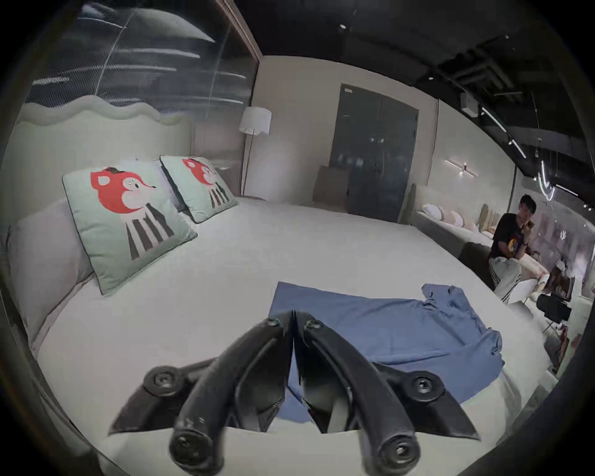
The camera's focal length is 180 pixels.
[INFO] camera depth of the surface at (301, 116): 230 cm
[INFO] the surface at (340, 250) distance from viewpoint: 69 cm
[INFO] larger camera distance the surface at (411, 279) or the surface at (320, 100): the surface at (320, 100)
[INFO] the surface at (442, 298) distance from viewpoint: 42 cm
[INFO] camera depth of the surface at (279, 107): 225 cm
[INFO] camera-to-surface at (315, 141) distance: 246 cm
[INFO] Distance (the surface at (315, 141), the surface at (301, 116)): 47 cm
[INFO] d(the surface at (411, 279), the surface at (320, 100)): 282 cm
